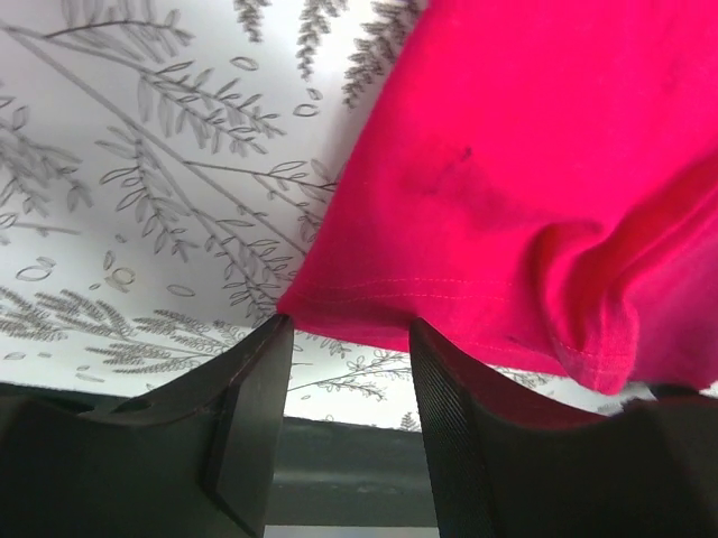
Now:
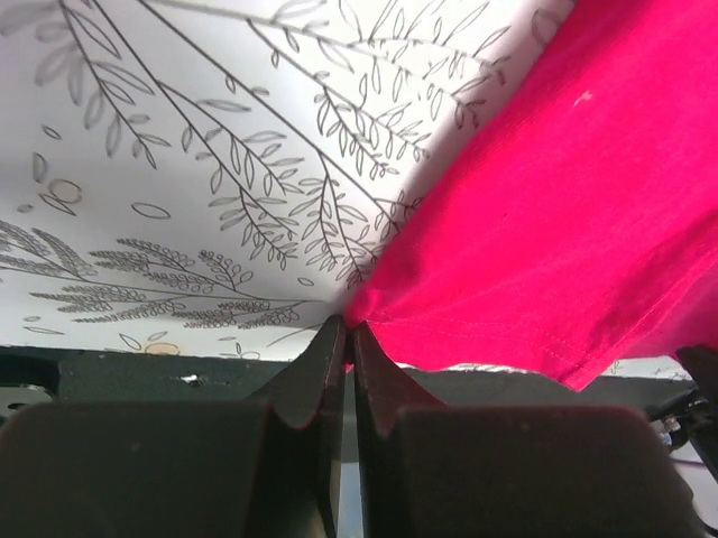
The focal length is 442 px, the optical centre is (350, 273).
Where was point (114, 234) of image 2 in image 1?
[153, 306]
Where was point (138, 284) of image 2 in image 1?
[165, 344]
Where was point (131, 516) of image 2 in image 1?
on the gripper
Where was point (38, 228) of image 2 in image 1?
[101, 300]
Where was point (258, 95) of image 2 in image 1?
[259, 217]
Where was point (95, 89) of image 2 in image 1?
[152, 213]
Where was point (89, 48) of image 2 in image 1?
[152, 191]
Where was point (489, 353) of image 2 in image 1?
hidden
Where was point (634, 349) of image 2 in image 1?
hidden
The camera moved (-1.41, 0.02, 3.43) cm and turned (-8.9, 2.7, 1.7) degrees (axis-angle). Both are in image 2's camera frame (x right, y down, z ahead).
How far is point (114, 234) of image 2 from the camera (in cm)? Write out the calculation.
Same point in image 1: (153, 306)
Lens distortion: small
With the camera's turn undone = (153, 306) rotated by (8.9, -2.7, -1.7) degrees = (128, 243)
Shift in x = 128 − 114 = 14 px
Pixels from centre = 128 − 350 = -222 px
Depth = (focal length × move right − pixels from centre × move ahead) ÷ shift = (442 × (-1.41) − (-222) × 3.43) ÷ 14 = (-623.22 − (-761.46)) ÷ 14 = 138.24 ÷ 14 = 9.9 cm
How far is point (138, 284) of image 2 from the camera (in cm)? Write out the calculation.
Same point in image 1: (165, 344)
Lens distortion: small
With the camera's turn undone = (165, 344) rotated by (8.9, -2.7, -1.7) degrees = (144, 281)
Shift in x = 144 − 138 = 6 px, too small to triangulate
Depth by eye ≈ 11.6 cm
